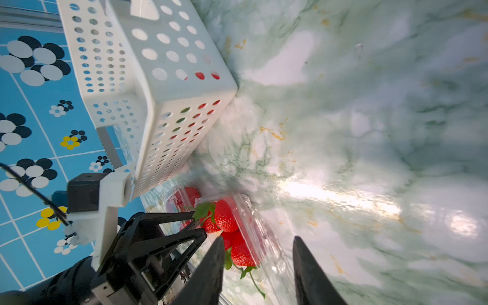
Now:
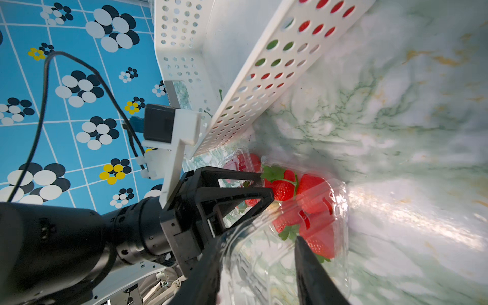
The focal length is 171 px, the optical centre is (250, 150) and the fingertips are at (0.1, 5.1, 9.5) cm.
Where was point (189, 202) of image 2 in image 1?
[122, 259]
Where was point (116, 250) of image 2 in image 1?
out of view
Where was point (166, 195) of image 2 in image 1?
[99, 258]
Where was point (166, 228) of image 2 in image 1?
[98, 293]
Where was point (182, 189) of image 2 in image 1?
[117, 247]
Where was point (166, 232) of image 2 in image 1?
[98, 296]
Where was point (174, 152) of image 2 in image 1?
[102, 218]
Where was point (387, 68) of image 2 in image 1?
[253, 135]
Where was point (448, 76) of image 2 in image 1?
[280, 146]
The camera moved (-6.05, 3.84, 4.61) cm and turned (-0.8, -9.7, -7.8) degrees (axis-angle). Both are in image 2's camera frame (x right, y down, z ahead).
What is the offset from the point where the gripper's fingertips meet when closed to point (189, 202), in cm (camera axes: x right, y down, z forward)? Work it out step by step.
Match in image 1: (122, 259)
Lens distortion: small
Corrected for the turn = (122, 259) rotated by (0.8, 9.7, 7.8) degrees = (152, 230)
Parallax in x = 152 - 189 = -37 px
Pixels from centre = 152 - 250 = -98 px
Depth = (focal length · move right - pixels from centre · move ahead) / parallax = (171 · (-6.05) - (-98) · 4.61) / (-37) = (-1034.55 - (-451.78)) / (-37) = -582.77 / (-37) = 15.8 cm
Right of the camera ≈ -5.8 cm
Down from the camera ≈ 4.6 cm
Offset = (right, down, depth) - fingertips = (-5.8, 4.6, 15.8) - (0.1, 5.1, 9.5) = (-5.9, -0.5, 6.3) cm
Between the fingers? no
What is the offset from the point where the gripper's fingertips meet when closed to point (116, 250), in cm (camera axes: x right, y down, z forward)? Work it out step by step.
Match in image 1: out of view, so can't triangulate
Depth by eye ≈ 16.1 cm
Right of the camera ≈ -12.7 cm
Down from the camera ≈ 8.9 cm
Offset = (right, down, depth) - fingertips = (-12.7, 8.9, 16.1) - (0.1, 5.1, 9.5) = (-12.8, 3.8, 6.6) cm
Between the fingers? no
